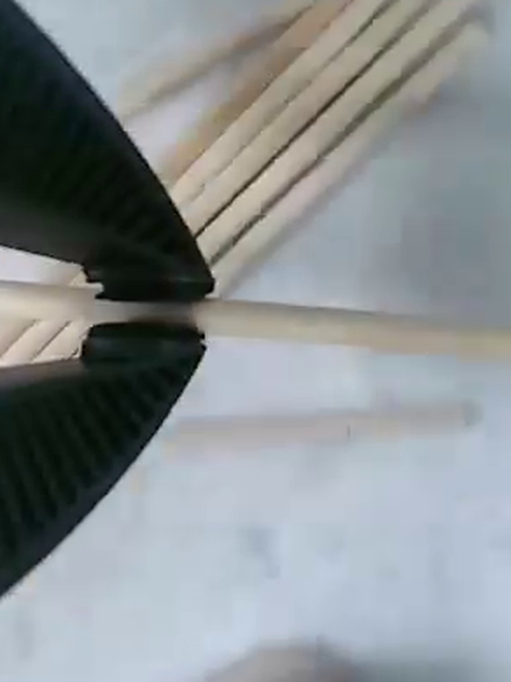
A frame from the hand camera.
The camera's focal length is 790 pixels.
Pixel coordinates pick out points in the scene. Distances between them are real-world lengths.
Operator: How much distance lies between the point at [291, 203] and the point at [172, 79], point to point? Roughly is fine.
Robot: around 38 mm
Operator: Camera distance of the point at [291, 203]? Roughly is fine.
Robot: around 178 mm
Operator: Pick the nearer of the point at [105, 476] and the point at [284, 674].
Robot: the point at [105, 476]
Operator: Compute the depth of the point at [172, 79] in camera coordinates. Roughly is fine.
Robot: around 177 mm
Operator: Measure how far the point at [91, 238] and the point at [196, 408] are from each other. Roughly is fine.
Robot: around 88 mm
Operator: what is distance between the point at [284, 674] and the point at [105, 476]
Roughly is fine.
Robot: around 109 mm
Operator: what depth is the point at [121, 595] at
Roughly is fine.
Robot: around 198 mm
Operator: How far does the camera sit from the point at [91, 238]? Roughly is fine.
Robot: around 106 mm
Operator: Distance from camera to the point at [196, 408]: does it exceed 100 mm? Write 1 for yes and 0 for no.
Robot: 1
